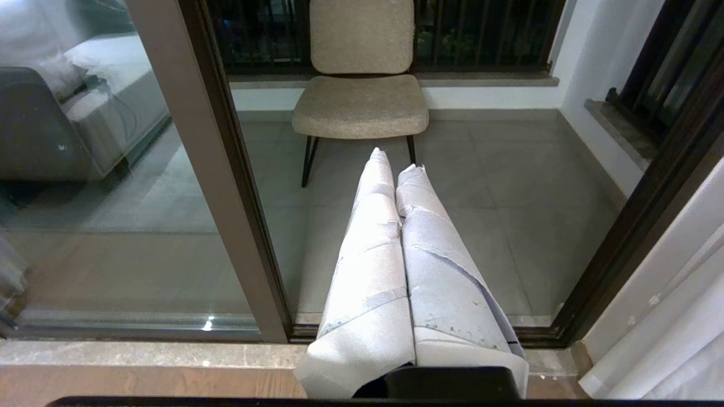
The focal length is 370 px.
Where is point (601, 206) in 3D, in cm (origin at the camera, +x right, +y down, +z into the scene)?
(109.4, -2.6, 167.8)

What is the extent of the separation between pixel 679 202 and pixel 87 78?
107.5 centimetres

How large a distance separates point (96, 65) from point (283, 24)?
5.589ft

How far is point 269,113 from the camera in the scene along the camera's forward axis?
2.254 metres

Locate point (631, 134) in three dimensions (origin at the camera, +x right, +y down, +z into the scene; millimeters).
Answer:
(1177, -342, 1596)

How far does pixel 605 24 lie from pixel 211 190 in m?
2.012

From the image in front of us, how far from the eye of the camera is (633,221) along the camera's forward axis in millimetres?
796

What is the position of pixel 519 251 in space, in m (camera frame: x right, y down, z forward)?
(0.646, 0.163, 1.525)

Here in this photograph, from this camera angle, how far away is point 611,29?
5.708 ft

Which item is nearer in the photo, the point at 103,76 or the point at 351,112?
the point at 103,76

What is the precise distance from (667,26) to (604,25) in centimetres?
32.1

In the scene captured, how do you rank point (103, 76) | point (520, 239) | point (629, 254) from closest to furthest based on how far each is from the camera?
1. point (103, 76)
2. point (629, 254)
3. point (520, 239)

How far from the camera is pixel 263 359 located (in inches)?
46.05

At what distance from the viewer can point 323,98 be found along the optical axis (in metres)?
1.724

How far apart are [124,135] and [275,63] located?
1.734m

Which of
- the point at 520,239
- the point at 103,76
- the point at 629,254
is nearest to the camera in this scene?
the point at 103,76

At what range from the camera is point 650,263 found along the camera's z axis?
776 mm

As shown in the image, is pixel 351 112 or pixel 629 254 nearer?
pixel 629 254

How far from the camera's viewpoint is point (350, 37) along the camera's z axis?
1.819 meters

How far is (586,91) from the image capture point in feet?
6.300

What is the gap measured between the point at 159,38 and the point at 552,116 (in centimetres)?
219.7

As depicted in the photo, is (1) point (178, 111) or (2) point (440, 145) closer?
(1) point (178, 111)

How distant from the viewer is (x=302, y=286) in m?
1.440
